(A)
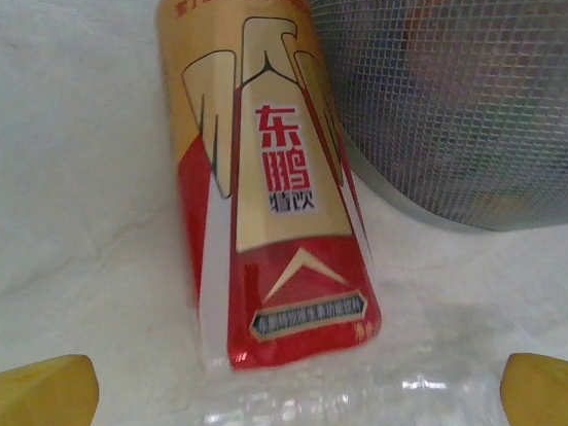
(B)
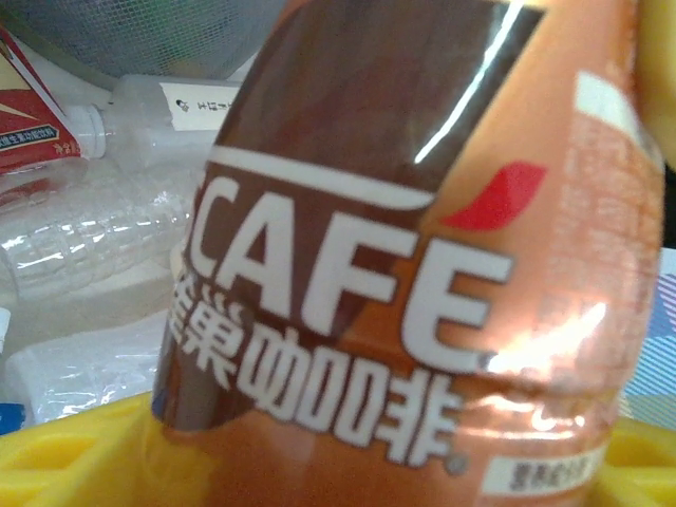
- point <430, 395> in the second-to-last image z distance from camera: 20.1 cm.
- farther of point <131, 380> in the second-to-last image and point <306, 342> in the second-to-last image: Point <131, 380> in the second-to-last image.
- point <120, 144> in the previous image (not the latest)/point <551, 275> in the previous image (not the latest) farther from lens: Point <551, 275> in the previous image (not the latest).
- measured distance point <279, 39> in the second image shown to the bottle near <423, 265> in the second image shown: 4.0 cm.
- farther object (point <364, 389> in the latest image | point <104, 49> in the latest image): Point <104, 49> in the latest image.
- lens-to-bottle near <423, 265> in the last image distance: 5.1 cm.
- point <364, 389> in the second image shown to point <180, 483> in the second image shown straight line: 3.1 cm.
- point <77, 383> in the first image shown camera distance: 8.6 cm.
